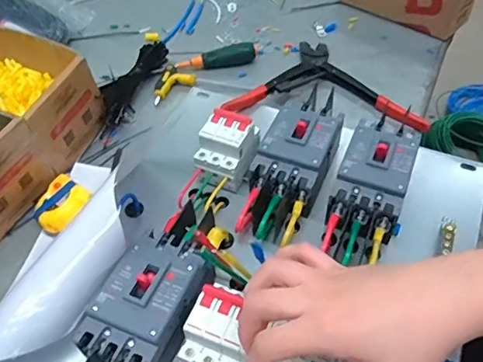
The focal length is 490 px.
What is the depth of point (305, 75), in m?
0.730
